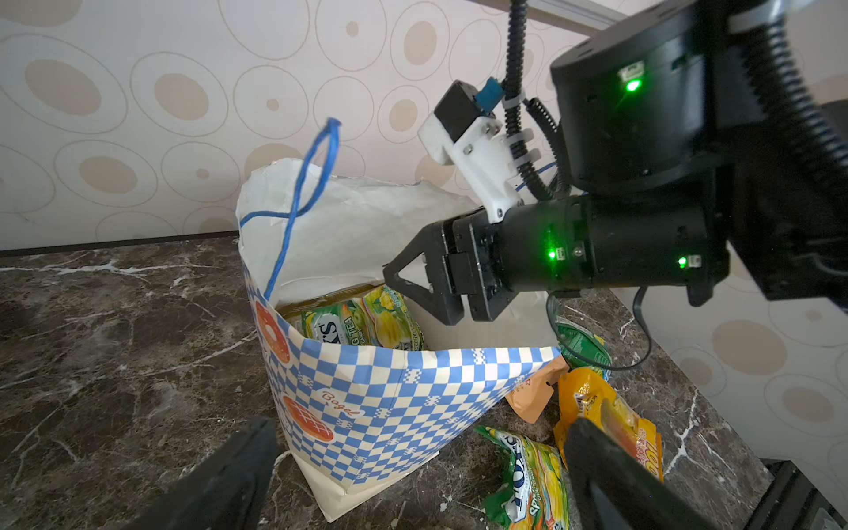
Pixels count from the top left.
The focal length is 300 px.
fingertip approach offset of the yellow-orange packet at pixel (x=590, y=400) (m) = 0.240
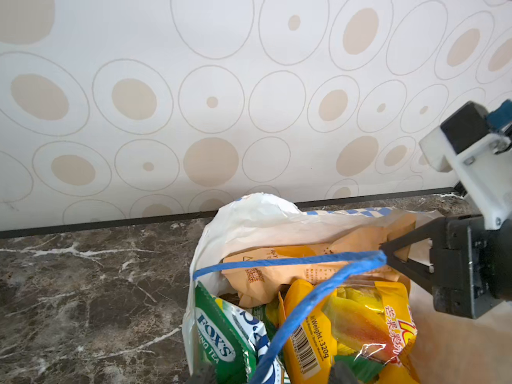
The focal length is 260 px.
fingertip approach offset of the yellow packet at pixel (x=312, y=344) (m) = 0.096
